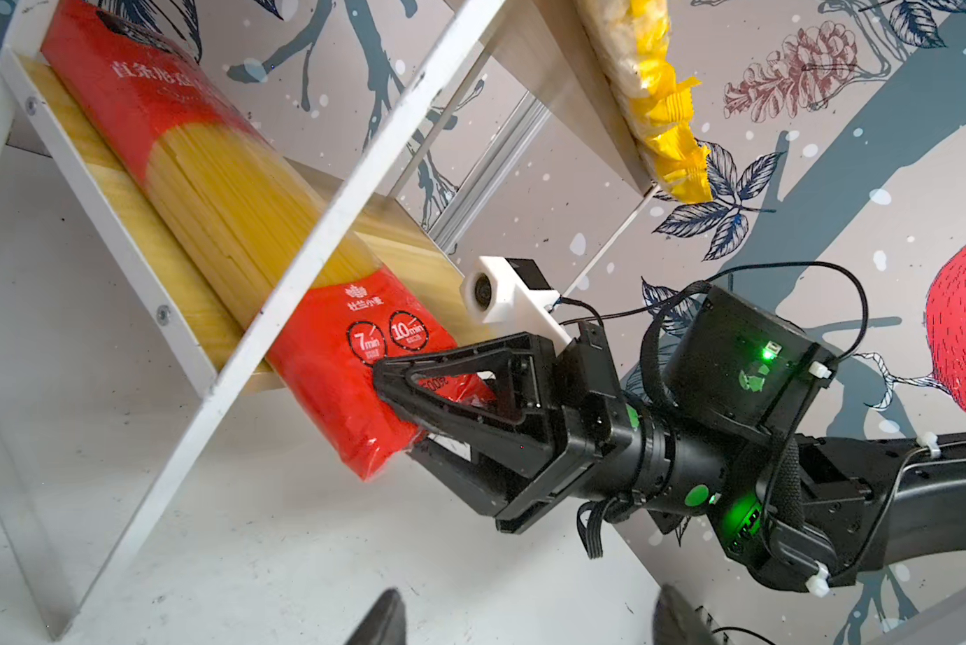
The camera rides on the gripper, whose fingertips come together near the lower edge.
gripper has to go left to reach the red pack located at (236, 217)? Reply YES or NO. YES
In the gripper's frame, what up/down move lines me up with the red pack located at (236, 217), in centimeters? 3.8 cm up
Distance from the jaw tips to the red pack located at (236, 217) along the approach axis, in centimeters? 15.0 cm
